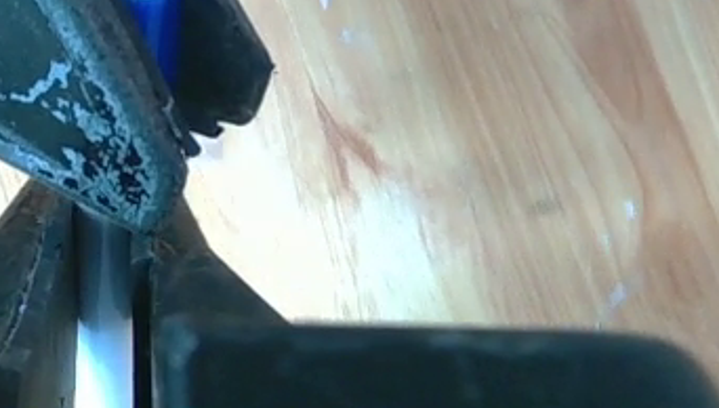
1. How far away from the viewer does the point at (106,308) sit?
I'd estimate 12.3 centimeters.
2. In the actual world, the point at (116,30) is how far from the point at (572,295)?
They're about 15.7 centimeters apart.
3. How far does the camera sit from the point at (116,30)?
That's 9.1 centimeters.
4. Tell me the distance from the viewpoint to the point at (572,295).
Around 22.5 centimeters.
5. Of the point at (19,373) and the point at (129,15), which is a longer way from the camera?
The point at (129,15) sits farther back.
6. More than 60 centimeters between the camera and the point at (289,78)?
nope
